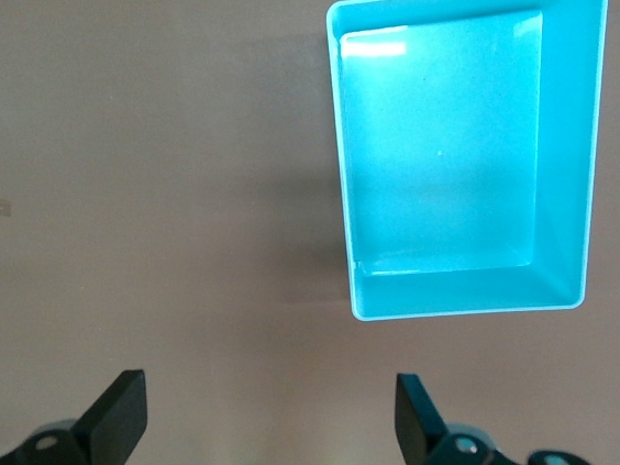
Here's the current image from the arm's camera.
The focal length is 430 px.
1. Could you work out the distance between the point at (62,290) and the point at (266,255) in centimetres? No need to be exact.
31 centimeters.
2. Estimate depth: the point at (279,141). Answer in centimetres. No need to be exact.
52 centimeters.
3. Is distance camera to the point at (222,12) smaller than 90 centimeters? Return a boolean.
True
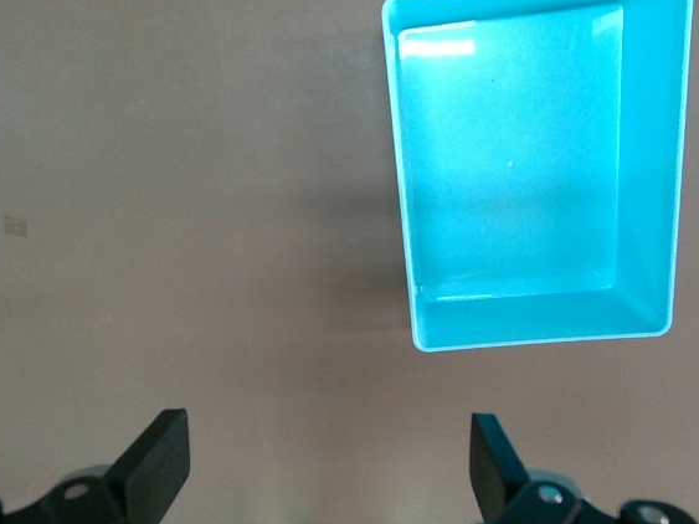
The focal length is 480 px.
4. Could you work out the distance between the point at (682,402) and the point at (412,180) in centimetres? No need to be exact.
42 centimeters.
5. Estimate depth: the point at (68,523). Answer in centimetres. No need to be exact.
10 centimeters.
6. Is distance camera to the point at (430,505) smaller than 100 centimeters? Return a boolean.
True
